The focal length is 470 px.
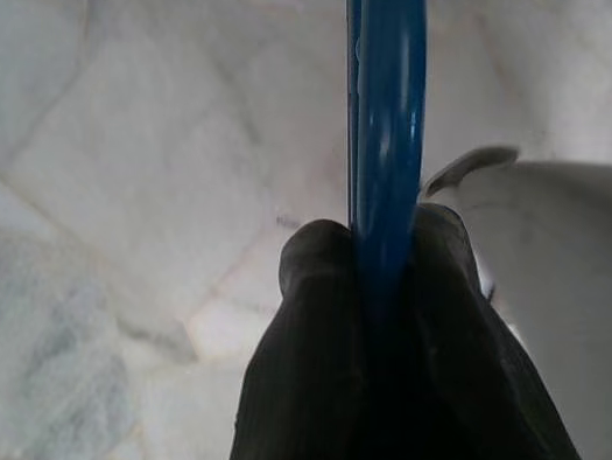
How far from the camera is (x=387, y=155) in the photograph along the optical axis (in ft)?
0.209

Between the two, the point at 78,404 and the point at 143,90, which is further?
the point at 78,404

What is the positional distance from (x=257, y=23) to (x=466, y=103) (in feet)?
0.896

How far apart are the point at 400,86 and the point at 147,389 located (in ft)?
2.363

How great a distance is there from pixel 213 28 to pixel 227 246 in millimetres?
274

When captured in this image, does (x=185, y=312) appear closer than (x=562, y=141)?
No

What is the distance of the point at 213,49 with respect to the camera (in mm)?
590

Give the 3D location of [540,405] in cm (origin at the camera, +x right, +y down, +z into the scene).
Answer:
(3.0, 2.3, 5.9)

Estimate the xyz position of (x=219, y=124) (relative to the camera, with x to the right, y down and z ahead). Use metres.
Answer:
(-0.108, -0.133, 0.603)

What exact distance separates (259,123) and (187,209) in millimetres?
147

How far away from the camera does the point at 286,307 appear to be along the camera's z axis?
0.218 feet

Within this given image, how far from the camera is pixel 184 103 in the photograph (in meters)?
0.605

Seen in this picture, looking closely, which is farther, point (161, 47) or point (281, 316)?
point (161, 47)

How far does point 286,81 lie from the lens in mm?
583

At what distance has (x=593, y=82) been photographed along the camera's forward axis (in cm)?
54.3

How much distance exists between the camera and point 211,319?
66.5cm

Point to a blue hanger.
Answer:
(387, 84)

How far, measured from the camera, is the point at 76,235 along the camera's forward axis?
2.170 ft
